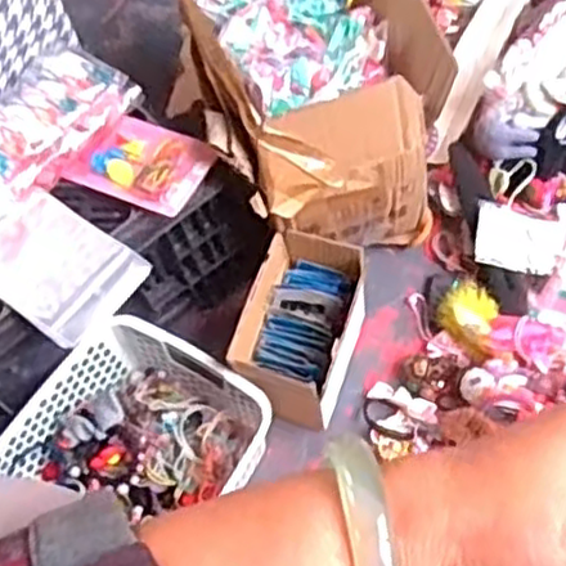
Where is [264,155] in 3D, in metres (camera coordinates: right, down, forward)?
(-0.014, -0.103, 0.691)

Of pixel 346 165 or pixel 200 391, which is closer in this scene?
pixel 346 165

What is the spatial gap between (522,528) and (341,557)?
0.05 metres

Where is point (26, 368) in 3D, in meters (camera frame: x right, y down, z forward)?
(-0.225, 0.076, 0.770)

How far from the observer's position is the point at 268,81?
73.5cm

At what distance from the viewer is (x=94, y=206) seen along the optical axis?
76.5 cm

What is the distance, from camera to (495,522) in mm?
240

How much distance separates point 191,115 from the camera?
2.522ft

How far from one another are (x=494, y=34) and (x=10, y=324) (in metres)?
0.62

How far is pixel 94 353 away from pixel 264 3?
0.36 m

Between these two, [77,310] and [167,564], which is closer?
[167,564]

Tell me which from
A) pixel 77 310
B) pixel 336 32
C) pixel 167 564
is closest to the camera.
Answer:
pixel 167 564

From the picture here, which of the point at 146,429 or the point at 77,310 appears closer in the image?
the point at 77,310

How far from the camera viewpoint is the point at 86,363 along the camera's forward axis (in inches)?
31.92

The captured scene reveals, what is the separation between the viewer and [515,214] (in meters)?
0.86

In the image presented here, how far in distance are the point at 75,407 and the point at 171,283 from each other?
147mm

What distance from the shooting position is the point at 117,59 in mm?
1071

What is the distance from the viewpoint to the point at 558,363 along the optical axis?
78.4 cm

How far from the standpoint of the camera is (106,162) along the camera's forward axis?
761 mm

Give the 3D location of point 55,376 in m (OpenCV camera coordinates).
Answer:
(-0.205, 0.086, 0.790)

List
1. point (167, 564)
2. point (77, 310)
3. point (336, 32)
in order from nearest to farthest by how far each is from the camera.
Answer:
1. point (167, 564)
2. point (77, 310)
3. point (336, 32)

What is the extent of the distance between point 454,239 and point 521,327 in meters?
0.15

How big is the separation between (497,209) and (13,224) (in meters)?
0.46
